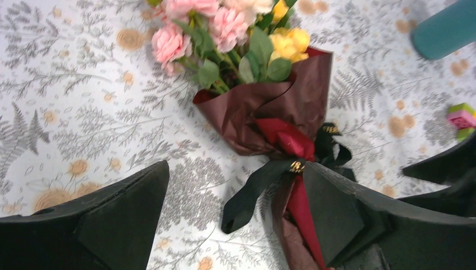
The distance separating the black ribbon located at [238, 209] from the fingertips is 210 millimetres.
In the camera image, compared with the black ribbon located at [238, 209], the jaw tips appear higher.
